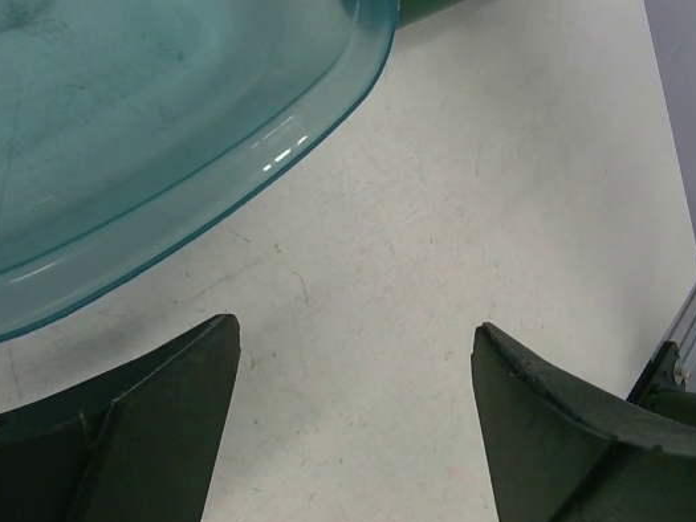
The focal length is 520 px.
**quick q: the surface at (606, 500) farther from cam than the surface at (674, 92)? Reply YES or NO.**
NO

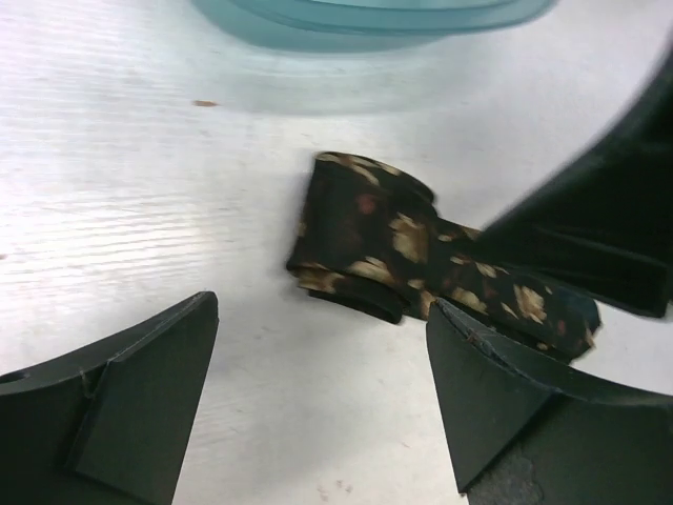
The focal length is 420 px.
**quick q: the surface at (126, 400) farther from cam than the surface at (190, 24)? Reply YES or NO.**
NO

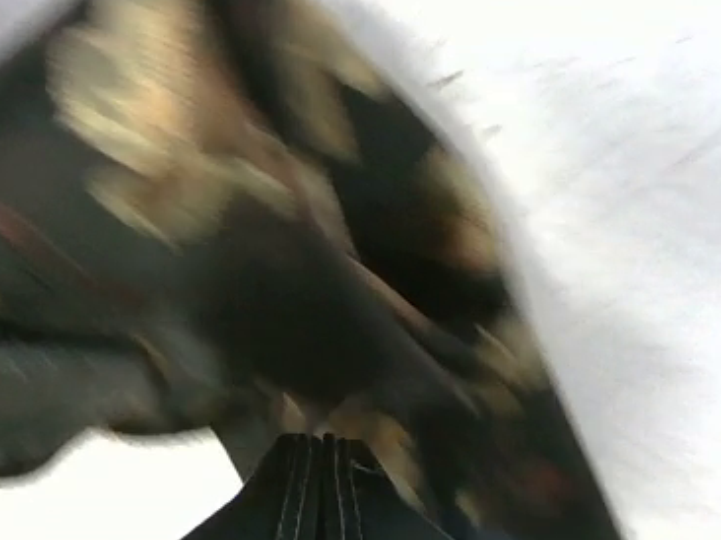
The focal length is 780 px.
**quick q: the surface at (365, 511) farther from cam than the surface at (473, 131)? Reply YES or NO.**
NO

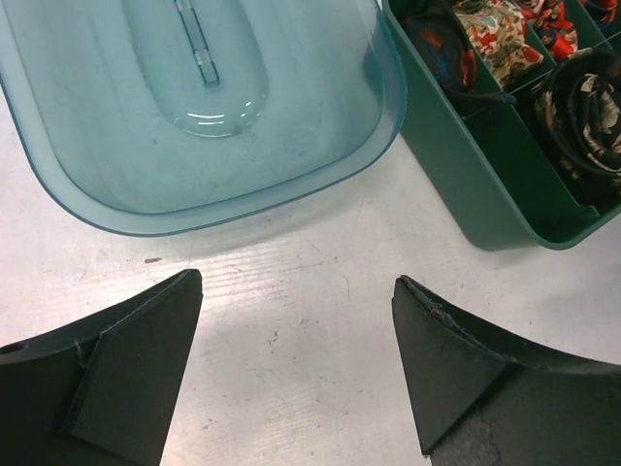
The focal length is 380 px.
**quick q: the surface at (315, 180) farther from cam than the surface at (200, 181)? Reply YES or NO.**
NO

